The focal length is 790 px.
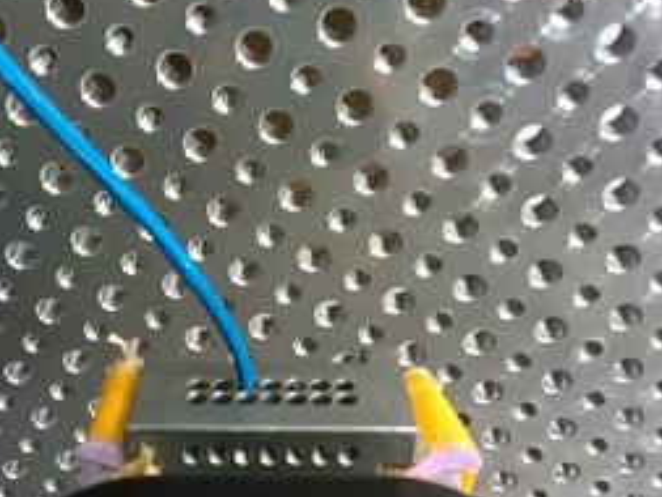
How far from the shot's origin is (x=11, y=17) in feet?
0.576

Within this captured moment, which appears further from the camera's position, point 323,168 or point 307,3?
point 323,168

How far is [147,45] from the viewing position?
18.2 centimetres

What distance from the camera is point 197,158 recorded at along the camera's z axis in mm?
200

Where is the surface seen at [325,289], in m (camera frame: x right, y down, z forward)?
(-0.001, 0.011, 0.222)

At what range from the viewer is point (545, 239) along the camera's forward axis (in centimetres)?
21.4

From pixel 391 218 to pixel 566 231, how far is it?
0.046 m

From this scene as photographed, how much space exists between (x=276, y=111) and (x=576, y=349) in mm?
113

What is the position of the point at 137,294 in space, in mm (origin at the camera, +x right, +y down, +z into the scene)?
(-56, 13, 222)

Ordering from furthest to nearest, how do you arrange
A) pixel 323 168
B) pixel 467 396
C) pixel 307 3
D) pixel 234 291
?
1. pixel 467 396
2. pixel 234 291
3. pixel 323 168
4. pixel 307 3

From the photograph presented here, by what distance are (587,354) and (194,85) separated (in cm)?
13.8

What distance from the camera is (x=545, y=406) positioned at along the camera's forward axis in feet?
0.810

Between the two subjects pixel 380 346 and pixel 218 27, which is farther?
pixel 380 346

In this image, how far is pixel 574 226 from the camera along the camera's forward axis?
0.212 m

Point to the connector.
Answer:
(270, 438)

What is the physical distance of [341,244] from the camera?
0.214 meters

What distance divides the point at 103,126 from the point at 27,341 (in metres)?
0.079

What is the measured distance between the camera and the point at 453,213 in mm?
209
